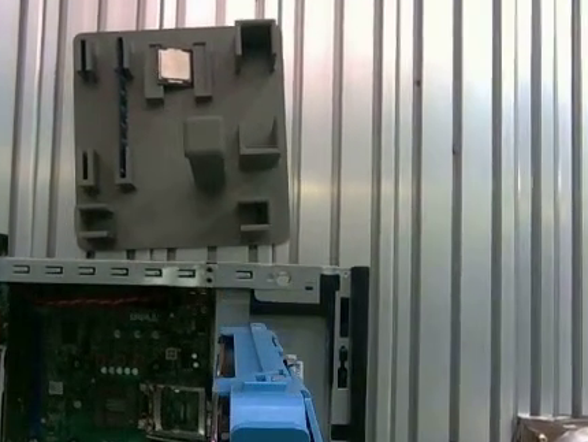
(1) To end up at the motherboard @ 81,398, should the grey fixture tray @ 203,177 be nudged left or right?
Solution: left
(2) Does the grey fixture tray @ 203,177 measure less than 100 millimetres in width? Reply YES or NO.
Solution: NO
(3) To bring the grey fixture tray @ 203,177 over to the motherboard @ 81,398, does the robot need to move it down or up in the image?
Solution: down
